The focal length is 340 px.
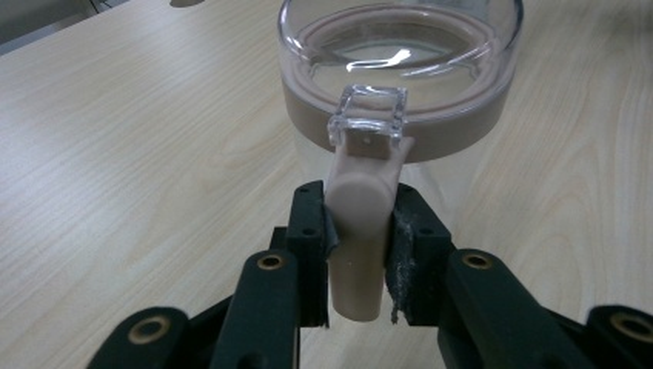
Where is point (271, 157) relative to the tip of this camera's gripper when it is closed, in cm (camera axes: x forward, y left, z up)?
(10.7, 4.6, 2.5)

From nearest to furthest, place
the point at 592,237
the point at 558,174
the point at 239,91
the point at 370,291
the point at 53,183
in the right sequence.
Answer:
the point at 370,291 < the point at 592,237 < the point at 558,174 < the point at 53,183 < the point at 239,91

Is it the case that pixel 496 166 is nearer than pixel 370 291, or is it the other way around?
pixel 370 291

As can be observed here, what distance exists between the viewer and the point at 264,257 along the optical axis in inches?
2.82

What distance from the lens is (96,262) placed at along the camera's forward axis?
177 mm

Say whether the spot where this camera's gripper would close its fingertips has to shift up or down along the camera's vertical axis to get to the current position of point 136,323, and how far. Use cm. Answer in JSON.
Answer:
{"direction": "down", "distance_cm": 1.7}

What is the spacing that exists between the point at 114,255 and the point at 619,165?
11.46 inches

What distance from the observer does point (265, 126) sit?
9.53 inches

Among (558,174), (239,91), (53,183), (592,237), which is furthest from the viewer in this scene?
(239,91)

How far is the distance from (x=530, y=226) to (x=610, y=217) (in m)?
0.042

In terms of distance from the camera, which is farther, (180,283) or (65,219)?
(65,219)

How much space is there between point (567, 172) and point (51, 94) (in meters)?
0.405

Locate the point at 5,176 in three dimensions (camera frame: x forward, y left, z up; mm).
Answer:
(227, 220, 6)

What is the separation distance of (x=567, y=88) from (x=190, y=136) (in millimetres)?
280

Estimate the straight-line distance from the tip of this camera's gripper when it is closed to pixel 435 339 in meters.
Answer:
0.074

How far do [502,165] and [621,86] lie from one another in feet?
0.432

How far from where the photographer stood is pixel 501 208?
0.593ft

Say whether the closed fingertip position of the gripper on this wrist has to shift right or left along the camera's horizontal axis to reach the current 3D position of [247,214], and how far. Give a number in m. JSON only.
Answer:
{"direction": "left", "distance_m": 0.055}

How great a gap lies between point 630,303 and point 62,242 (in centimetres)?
28.5

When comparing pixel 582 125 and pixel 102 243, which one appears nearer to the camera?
pixel 102 243

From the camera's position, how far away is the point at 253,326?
0.054m

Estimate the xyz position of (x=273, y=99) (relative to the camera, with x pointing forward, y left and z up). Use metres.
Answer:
(0.265, 0.042, 0.068)

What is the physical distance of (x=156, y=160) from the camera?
22.7cm

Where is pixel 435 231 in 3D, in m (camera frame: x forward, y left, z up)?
(0.076, -0.024, -0.011)

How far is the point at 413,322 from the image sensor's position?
7.9 centimetres

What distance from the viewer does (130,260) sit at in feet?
0.579

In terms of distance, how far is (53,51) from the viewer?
1.152 ft
